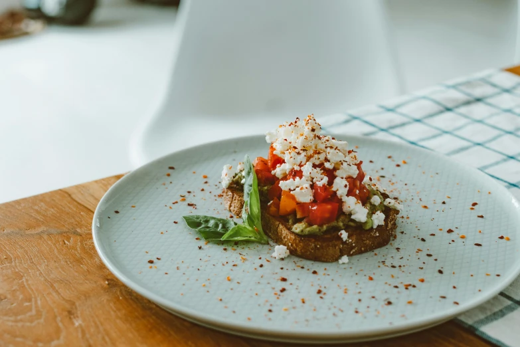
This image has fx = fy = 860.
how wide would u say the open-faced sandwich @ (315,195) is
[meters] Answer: About 0.078 m across.
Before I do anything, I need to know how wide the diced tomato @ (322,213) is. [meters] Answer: Maybe 0.014 m.
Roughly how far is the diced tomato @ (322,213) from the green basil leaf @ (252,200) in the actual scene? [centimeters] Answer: Best guess: 4.9 cm.
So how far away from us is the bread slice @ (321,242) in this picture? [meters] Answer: Roughly 0.536 m from the viewpoint.
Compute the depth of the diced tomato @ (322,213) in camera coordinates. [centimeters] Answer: I'd estimate 54.6 cm.
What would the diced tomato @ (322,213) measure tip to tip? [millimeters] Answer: That's around 20 mm.
